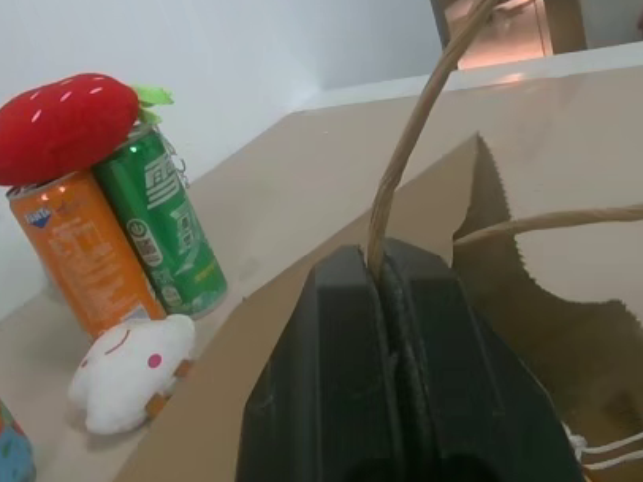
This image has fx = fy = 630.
### Is the surface at x=334, y=107 farther from the camera than the surface at x=108, y=374, or is it the other way around?
surface at x=334, y=107

### What's the range from the camera to the surface at x=29, y=452 in centimeters?
37.4

### What's the 3D distance the surface at x=179, y=314 to the surface at x=334, y=107 in centimeters?
50.7

### need distance the surface at x=108, y=374 to the surface at x=320, y=270
(in centimeters)
33.3

### Would you say the surface at x=179, y=314 is behind the surface at x=56, y=443, depth-wise, from the camera's view? Reply YES or NO.
YES.

